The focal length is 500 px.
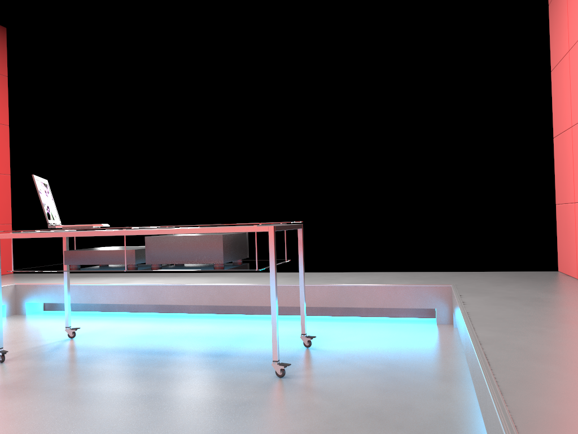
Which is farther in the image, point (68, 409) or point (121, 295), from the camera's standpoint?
point (121, 295)

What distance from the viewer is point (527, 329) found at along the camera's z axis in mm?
1922

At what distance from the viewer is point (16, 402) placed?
6.63ft

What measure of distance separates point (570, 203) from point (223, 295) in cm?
248

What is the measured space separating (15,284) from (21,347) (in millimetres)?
1340

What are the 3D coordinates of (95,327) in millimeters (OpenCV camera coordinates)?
(-1341, 765, 3471)

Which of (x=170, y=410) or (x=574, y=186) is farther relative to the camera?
(x=574, y=186)

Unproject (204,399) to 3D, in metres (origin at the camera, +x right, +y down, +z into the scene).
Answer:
(-0.34, 0.72, 1.98)

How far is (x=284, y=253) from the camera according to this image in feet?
14.2

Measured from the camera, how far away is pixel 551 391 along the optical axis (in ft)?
4.09

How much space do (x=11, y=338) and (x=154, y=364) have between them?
1304mm

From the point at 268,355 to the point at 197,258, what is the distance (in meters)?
0.63

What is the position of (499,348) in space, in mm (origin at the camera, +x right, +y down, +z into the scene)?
(699, 435, 1660)

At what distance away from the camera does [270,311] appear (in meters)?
3.72

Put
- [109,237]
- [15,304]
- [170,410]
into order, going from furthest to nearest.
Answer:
[109,237], [15,304], [170,410]

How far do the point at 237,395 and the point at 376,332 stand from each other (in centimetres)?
127

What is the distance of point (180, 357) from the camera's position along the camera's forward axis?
8.55 feet

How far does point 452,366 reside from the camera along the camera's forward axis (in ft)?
7.57

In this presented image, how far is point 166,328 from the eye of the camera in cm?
336

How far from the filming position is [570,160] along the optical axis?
3333 mm

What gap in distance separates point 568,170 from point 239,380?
2644 mm

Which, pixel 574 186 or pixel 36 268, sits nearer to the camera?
pixel 36 268

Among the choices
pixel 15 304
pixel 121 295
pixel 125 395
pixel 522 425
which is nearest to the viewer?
pixel 522 425
